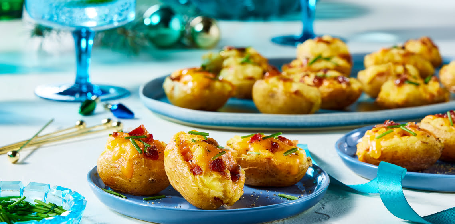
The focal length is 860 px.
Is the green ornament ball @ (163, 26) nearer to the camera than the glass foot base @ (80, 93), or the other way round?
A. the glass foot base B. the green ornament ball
A.

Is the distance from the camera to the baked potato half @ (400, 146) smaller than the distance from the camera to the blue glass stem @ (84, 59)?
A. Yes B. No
A.

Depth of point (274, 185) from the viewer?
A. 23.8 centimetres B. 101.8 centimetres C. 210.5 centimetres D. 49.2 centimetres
D.

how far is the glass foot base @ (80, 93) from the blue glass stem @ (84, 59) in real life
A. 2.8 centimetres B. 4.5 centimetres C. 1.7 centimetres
A.

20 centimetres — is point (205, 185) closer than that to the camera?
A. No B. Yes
A.

